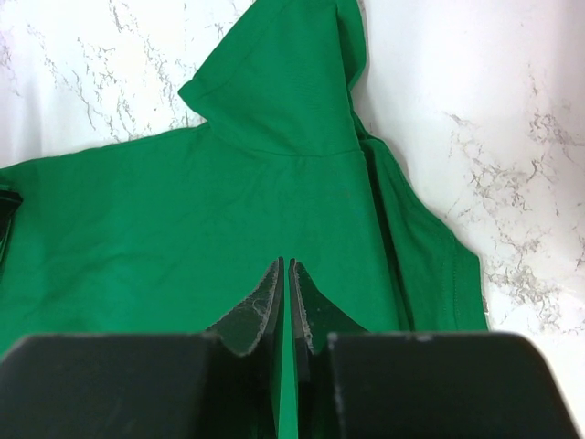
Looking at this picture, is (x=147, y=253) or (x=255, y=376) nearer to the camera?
(x=255, y=376)

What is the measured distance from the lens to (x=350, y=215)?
0.263 meters

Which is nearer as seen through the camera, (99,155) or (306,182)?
(306,182)

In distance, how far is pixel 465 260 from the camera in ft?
0.798

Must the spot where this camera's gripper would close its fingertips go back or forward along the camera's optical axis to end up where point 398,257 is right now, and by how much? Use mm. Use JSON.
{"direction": "forward", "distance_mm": 98}

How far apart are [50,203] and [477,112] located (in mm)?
412

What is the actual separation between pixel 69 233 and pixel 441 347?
16.35 inches

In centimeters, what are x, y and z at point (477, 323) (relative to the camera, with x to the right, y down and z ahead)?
(12.7, 7.0, 24.1)

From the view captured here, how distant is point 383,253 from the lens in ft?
0.801

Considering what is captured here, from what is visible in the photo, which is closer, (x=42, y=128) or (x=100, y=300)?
(x=100, y=300)

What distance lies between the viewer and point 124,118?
0.344m

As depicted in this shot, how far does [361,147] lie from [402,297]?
0.361ft

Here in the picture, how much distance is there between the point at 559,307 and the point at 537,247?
41 millimetres

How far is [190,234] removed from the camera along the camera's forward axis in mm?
318

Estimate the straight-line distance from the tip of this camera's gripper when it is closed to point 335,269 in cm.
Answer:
12.5

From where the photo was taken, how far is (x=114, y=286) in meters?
0.349

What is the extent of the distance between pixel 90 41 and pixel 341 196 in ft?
1.001

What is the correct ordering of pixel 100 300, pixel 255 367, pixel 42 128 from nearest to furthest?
1. pixel 255 367
2. pixel 100 300
3. pixel 42 128

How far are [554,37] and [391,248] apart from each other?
0.559ft

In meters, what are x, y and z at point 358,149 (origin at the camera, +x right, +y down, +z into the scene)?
(0.046, -0.047, 0.239)

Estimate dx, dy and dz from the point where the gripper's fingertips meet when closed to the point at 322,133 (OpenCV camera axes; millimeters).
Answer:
(24, -83, 105)

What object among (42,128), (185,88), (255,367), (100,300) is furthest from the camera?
(42,128)

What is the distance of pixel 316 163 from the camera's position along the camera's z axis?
269mm

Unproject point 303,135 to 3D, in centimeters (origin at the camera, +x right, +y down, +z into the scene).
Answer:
(0.9, -6.3, 26.8)

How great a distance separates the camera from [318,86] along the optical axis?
257 millimetres

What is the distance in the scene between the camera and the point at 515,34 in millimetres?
235

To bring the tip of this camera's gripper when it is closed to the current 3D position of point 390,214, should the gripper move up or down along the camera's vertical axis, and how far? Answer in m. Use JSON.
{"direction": "up", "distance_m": 0.025}
